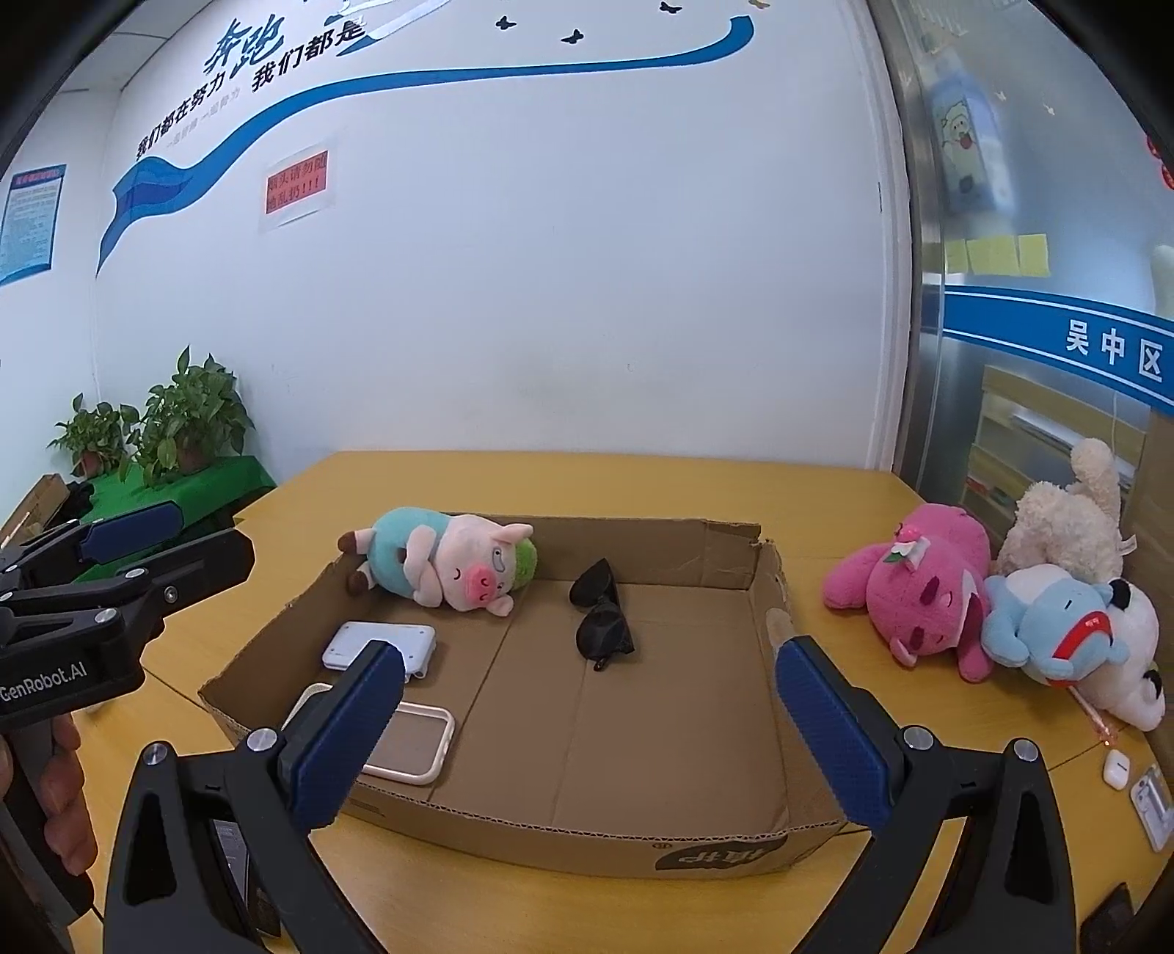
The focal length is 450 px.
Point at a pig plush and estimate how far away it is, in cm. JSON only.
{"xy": [467, 561], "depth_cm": 41.9}
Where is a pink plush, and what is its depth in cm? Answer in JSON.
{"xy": [919, 584], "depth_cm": 33.1}
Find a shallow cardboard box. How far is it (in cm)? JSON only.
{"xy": [666, 763], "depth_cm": 29.0}
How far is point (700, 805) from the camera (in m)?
0.254
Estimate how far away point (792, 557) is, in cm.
55.0
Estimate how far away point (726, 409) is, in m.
0.859
